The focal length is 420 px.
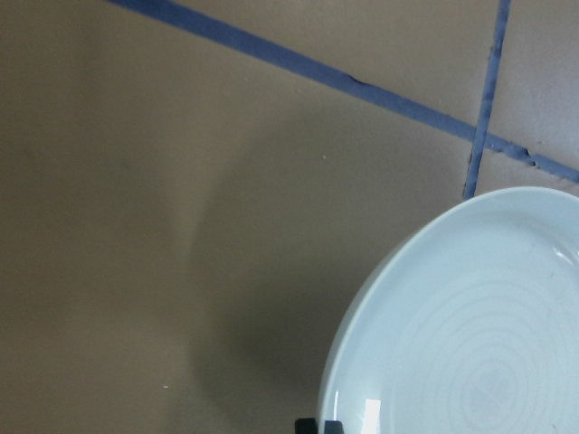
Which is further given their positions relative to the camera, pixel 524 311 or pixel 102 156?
pixel 524 311

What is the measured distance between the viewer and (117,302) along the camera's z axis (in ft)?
0.570

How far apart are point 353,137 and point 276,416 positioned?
14.8cm

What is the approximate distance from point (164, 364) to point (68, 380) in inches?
1.48

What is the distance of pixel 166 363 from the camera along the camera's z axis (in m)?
0.185

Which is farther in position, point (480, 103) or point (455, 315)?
point (480, 103)

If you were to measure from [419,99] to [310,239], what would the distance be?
0.103 metres

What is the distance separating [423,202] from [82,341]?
18.9 cm

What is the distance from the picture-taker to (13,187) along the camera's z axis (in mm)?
154

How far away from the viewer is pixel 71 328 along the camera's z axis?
167 millimetres

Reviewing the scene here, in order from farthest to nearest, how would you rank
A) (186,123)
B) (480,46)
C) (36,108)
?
(480,46) → (186,123) → (36,108)

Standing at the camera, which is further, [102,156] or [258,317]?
[258,317]

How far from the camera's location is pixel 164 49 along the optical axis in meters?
0.174

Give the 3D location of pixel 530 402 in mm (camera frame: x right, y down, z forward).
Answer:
(122, 93, 213)

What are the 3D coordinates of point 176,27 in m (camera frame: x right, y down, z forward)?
(-0.047, -0.080, 0.175)

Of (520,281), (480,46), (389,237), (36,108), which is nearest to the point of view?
(36,108)

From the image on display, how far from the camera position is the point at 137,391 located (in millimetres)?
181

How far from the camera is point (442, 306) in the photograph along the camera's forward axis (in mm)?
191

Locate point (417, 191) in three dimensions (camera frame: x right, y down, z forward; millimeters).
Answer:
(74, -16, 244)

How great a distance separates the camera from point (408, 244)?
17.0 centimetres

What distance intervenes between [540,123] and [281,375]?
0.243 metres

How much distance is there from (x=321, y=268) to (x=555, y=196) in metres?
0.112

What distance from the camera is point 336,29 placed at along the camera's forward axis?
210 millimetres
